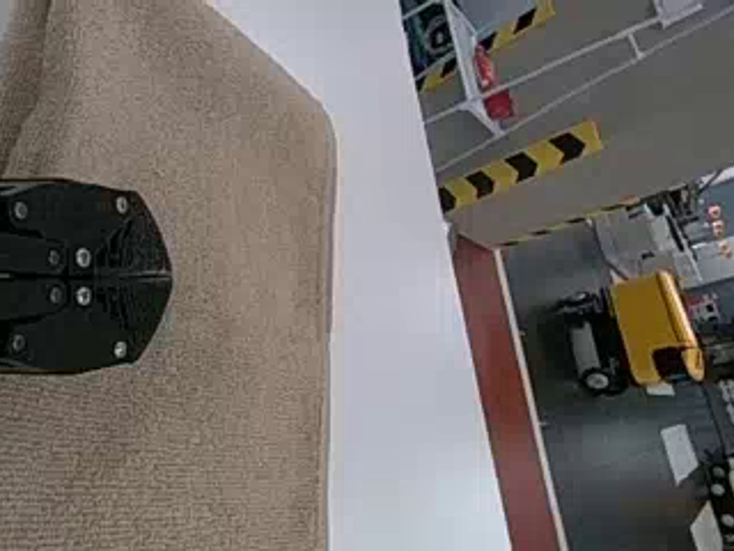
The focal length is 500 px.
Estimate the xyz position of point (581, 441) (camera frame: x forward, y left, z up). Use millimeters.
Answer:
(3389, -1419, -1106)

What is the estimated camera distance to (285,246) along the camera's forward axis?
293 millimetres

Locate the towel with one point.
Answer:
[246,230]

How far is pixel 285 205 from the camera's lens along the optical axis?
0.305 meters

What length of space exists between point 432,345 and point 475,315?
2255mm

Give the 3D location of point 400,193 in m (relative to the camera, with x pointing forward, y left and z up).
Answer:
(0.445, -0.029, 0.072)

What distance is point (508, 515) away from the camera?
2.218 metres

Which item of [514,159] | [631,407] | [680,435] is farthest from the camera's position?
[680,435]

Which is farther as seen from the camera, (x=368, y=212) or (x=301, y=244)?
(x=368, y=212)

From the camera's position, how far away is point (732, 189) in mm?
10951

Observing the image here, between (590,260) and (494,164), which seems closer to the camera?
(494,164)

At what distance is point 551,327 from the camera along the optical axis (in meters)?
3.629

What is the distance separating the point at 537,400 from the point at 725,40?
1.957 metres

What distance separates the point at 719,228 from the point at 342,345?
1298.8 centimetres

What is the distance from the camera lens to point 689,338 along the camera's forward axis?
3442 mm

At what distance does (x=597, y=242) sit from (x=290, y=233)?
652.4cm

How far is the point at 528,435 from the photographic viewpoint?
2.690 metres

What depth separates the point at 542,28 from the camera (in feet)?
7.173
